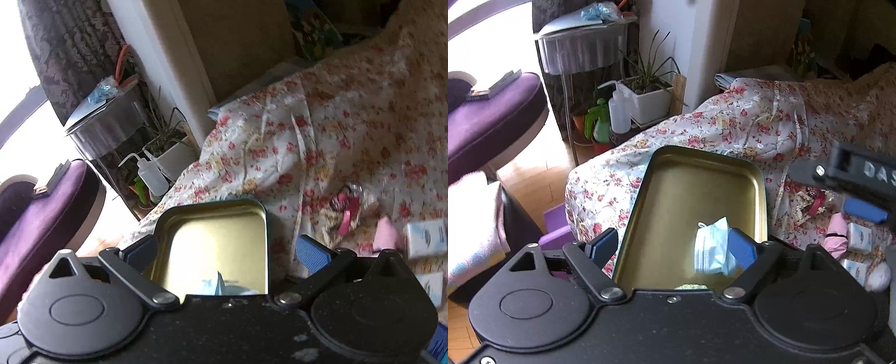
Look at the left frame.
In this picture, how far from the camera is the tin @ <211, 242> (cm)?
35.2 cm.
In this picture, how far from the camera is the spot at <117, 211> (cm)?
111.5 cm.
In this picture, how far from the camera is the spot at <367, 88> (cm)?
35.3 cm.
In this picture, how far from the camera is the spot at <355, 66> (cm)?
41.0 cm.
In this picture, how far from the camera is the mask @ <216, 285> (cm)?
25.8 cm.
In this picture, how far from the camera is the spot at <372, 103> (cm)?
32.1 cm.
